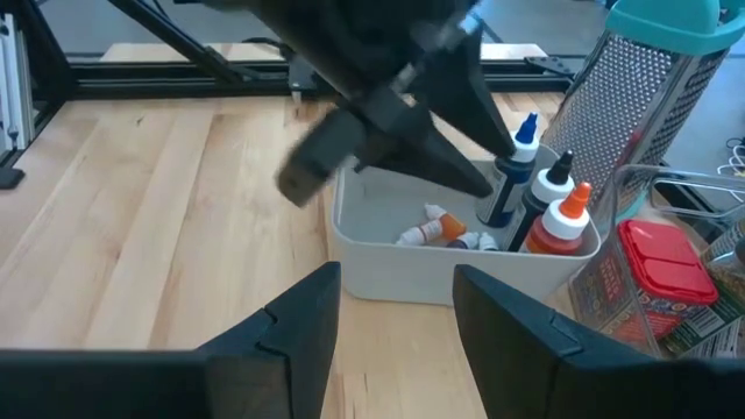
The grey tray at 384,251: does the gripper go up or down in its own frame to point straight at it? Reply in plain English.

In the gripper frame, the vertical direction toward the grey tray at 384,251 is down.

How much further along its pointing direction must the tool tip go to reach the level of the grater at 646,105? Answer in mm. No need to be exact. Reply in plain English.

223 mm or so.

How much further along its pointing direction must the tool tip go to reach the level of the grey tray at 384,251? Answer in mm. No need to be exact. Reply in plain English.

137 mm or so.

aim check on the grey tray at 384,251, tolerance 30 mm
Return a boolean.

False

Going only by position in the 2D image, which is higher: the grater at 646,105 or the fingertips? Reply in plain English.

In the 2D image, the grater at 646,105 appears higher than the fingertips.

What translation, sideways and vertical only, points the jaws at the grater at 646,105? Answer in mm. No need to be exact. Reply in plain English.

The move is 216 mm right and 30 mm up.

